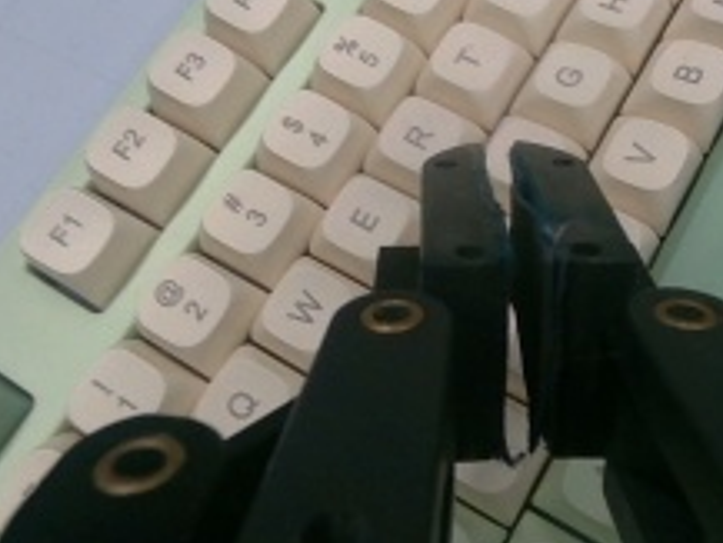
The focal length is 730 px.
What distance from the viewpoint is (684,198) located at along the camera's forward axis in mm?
123

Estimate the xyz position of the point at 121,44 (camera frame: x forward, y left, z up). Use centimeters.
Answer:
(20.7, 6.5, 6.2)

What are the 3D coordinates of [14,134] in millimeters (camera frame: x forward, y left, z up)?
(205, 91, 36)

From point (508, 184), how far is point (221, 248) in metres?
0.052

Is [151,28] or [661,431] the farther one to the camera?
[151,28]

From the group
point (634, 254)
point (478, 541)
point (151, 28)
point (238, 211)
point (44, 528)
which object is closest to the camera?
point (44, 528)

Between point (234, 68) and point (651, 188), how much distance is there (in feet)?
0.267

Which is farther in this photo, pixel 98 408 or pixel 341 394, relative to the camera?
pixel 98 408

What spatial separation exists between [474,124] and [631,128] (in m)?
0.029

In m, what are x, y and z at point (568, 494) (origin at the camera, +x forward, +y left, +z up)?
(0.106, -0.031, -0.033)

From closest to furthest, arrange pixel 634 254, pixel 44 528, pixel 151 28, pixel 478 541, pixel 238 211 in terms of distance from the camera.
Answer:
pixel 44 528 < pixel 634 254 < pixel 478 541 < pixel 238 211 < pixel 151 28

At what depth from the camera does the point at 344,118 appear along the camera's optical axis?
135 millimetres

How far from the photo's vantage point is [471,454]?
0.280ft

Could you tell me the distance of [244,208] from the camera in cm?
13.3

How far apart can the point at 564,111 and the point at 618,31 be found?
2.0cm

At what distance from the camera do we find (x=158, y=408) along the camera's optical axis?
0.125 meters

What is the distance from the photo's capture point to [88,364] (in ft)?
0.454

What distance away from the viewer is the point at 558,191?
93mm

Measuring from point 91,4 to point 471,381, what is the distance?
0.182 metres

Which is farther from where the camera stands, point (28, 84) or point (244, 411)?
point (28, 84)

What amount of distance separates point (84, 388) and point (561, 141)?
0.092 meters

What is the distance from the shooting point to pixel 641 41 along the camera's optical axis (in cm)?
13.1

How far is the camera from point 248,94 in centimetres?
14.6
